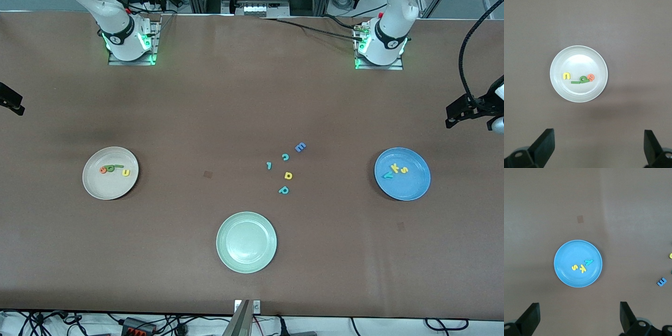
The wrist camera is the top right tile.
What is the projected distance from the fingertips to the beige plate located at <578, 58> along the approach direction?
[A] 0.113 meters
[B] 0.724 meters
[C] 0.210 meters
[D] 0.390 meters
[D] 0.390 meters
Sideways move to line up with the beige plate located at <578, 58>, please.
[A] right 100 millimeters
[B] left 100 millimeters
[B] left 100 millimeters
